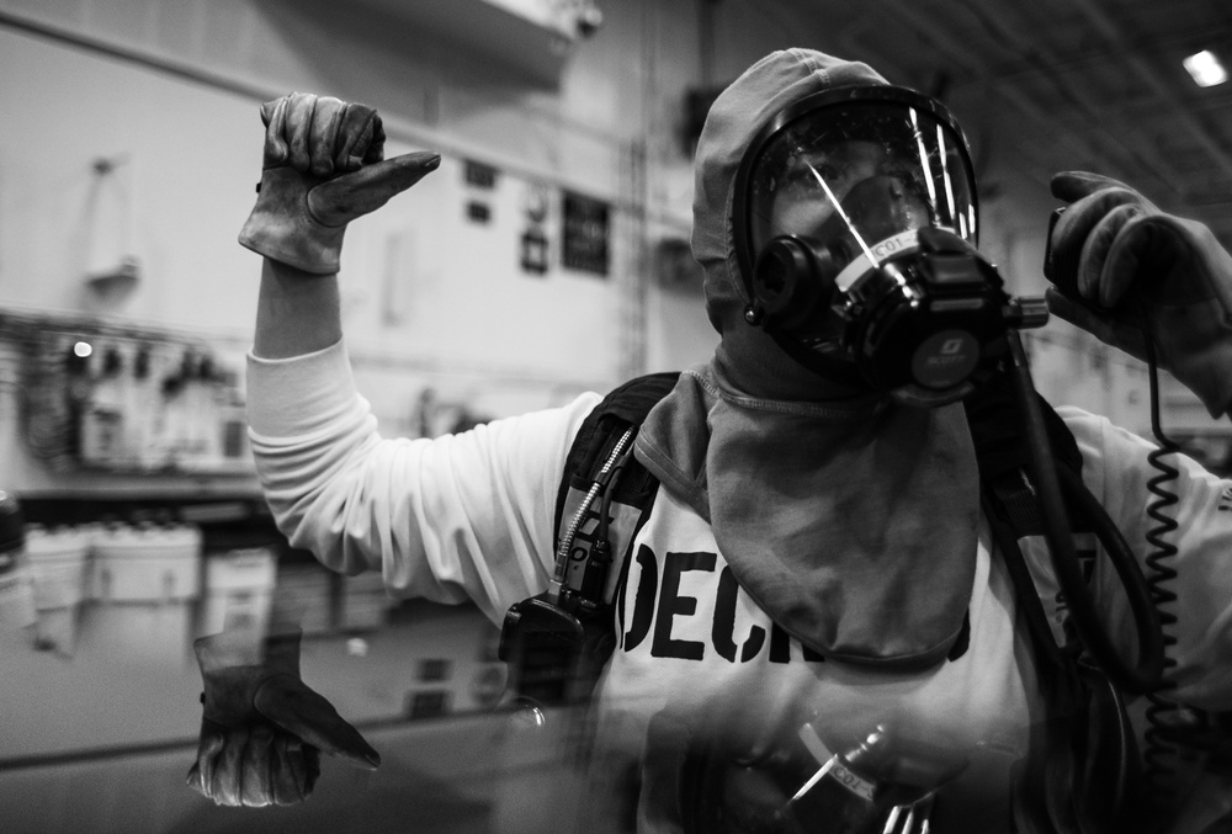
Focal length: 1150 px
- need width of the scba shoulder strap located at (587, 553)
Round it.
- About 6cm.
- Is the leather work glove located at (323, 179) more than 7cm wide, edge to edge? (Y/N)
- Y.
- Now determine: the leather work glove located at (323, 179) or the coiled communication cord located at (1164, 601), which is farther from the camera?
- The leather work glove.
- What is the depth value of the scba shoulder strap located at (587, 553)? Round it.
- About 100cm.
